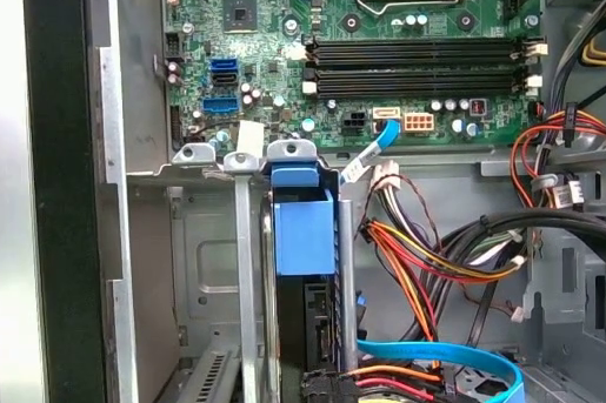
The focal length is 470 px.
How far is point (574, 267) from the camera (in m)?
0.272
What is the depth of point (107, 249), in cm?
15.4
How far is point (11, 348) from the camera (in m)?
0.151
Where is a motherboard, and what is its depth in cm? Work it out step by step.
Pixel: (315, 35)
Edges: (165, 41), (539, 41)
Apparent size = 539 - 165 = 374 px
Physical size ≈ 23.9 cm
Depth = focal length * physical size / apparent size = 470 * 23.9 / 374 = 30.0 cm
